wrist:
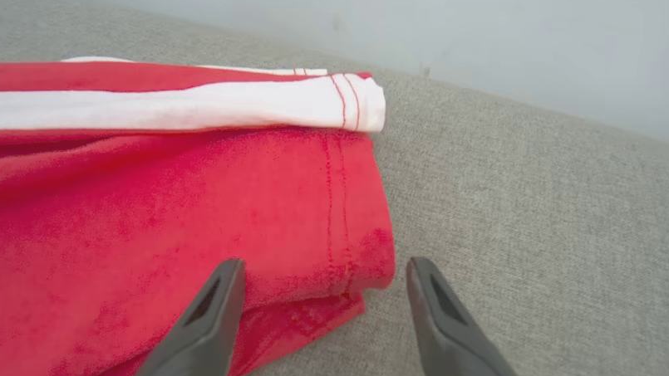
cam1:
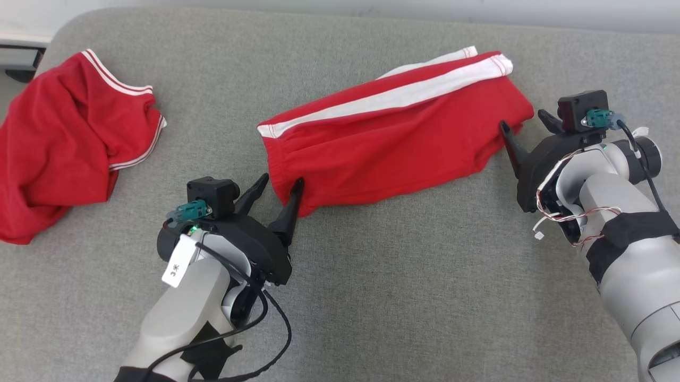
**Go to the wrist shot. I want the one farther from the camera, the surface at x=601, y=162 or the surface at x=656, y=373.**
The surface at x=601, y=162

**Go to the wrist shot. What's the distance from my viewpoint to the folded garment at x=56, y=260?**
Approx. 4.8 in

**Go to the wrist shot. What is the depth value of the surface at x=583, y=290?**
Approx. 5.5 in

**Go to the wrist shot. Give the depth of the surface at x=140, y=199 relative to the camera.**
Approx. 5.3 in

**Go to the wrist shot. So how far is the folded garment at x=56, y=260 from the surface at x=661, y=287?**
Approx. 8.1 in

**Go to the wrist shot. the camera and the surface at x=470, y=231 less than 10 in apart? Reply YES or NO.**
YES

